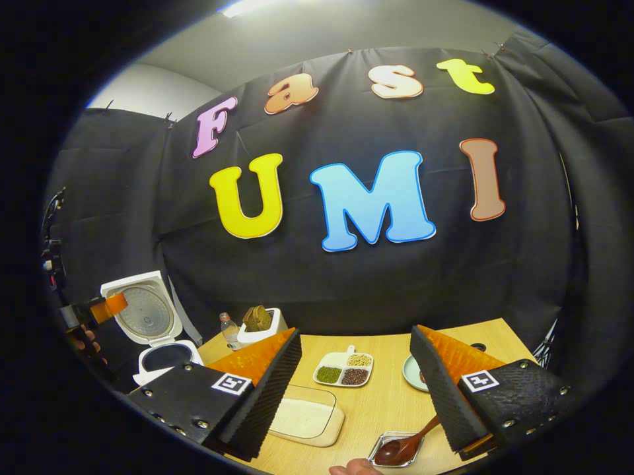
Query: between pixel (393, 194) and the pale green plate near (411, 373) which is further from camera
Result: It would be pixel (393, 194).
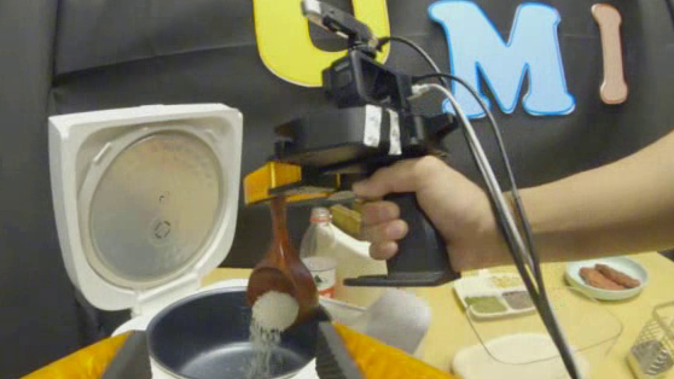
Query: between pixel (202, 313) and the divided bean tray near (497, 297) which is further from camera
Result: It would be the divided bean tray near (497, 297).
